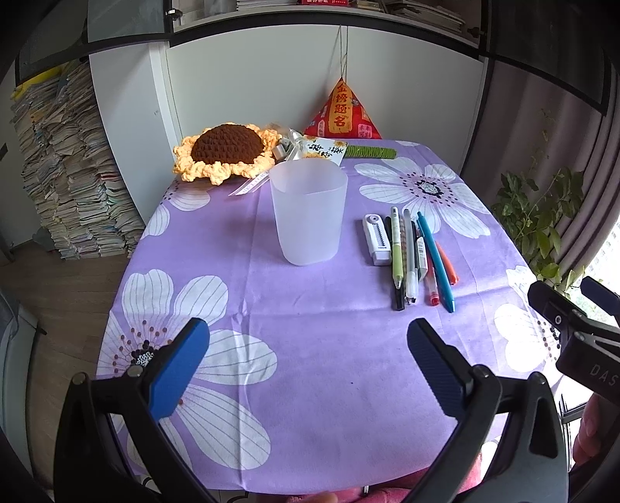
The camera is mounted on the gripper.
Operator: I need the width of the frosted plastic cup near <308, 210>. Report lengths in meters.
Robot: around 0.067m
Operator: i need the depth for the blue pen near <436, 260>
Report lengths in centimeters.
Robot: around 24.9cm
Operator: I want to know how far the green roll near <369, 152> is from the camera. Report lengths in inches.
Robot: around 17.0in
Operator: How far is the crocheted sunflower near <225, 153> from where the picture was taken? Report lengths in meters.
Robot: around 0.341m
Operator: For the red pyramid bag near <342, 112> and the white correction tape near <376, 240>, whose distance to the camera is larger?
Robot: the red pyramid bag
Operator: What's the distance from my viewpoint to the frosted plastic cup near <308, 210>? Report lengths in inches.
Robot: around 8.1in
